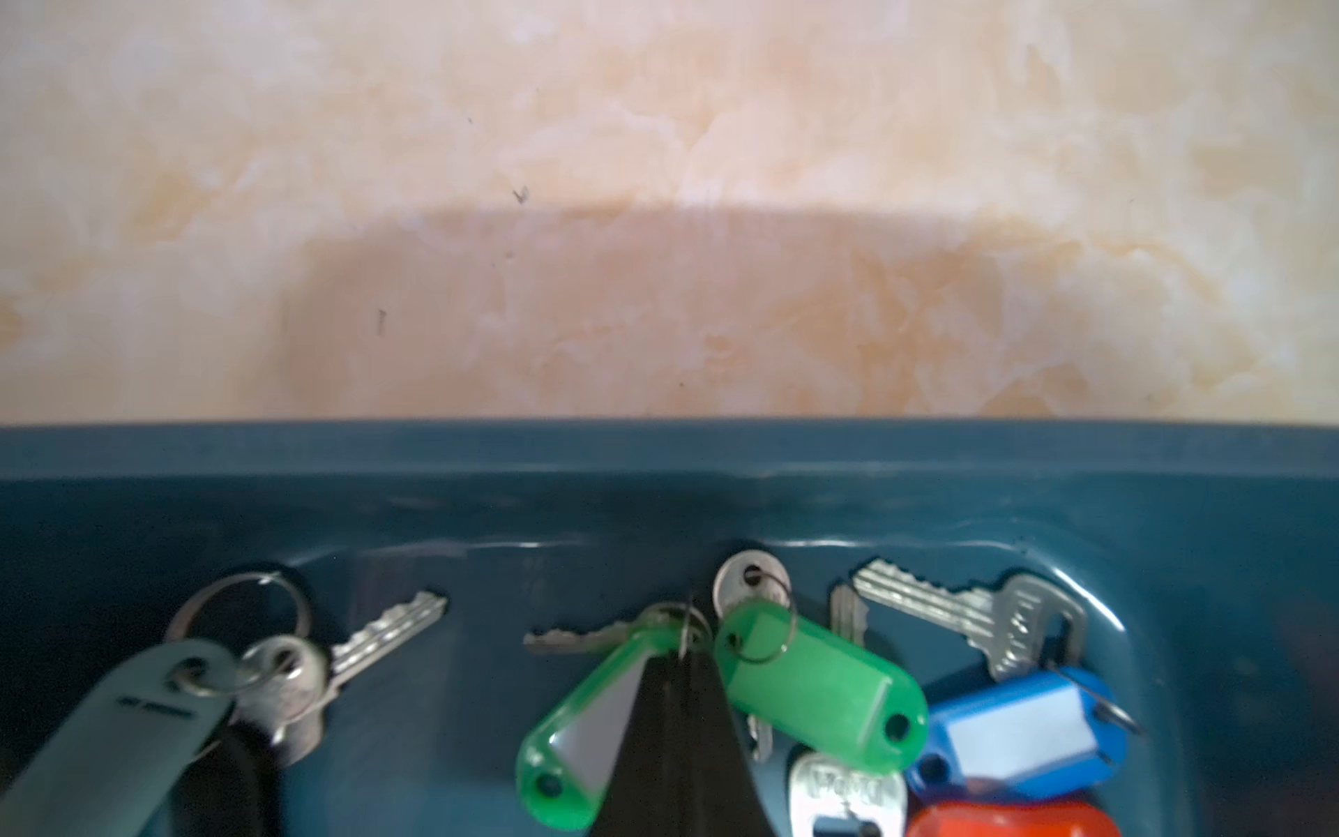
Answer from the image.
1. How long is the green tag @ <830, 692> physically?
About 0.049 m.
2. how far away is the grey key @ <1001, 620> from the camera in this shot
About 0.108 m.
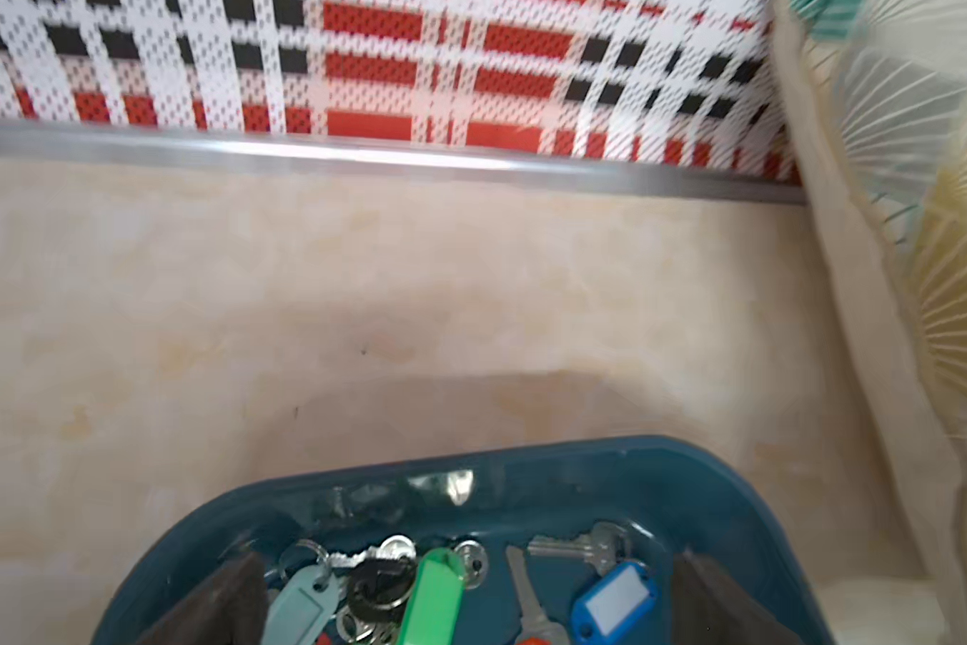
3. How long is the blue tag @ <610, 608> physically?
About 0.045 m.
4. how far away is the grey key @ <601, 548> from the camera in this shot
About 0.239 m.
